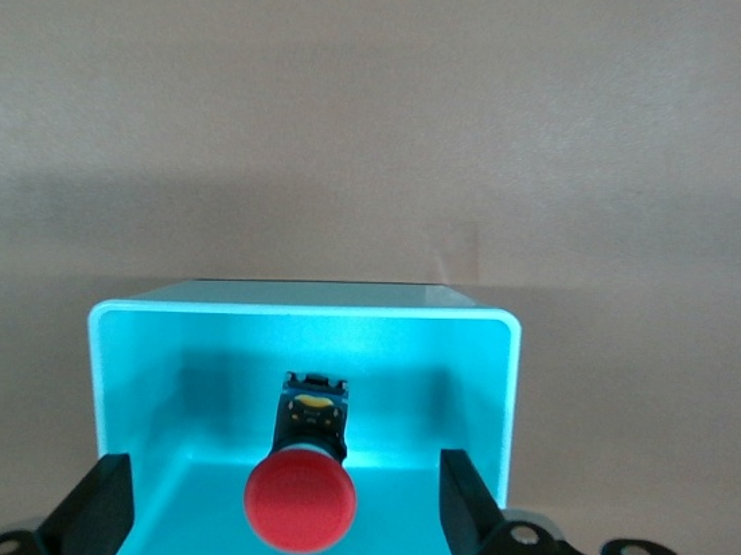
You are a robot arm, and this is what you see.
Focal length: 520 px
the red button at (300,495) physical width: 3.7 cm
